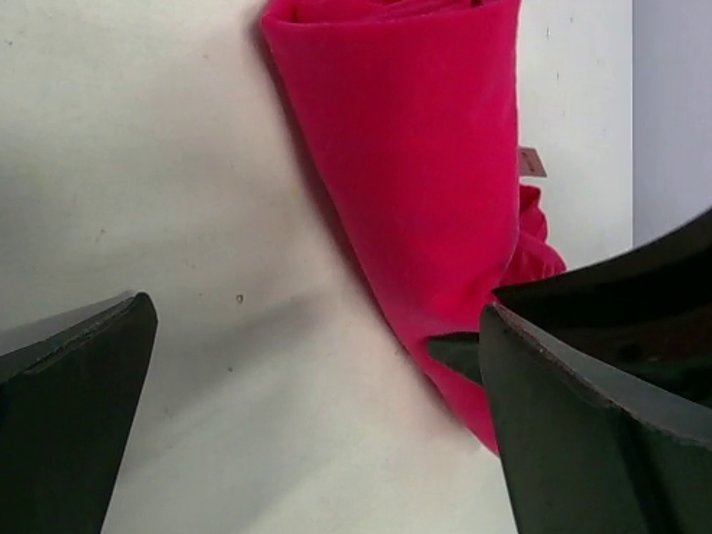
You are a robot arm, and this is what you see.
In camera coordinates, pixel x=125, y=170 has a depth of 5.8 in.
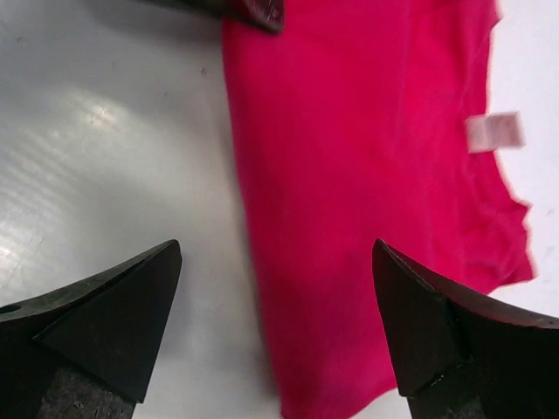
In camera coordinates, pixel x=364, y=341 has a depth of 7.5 in.
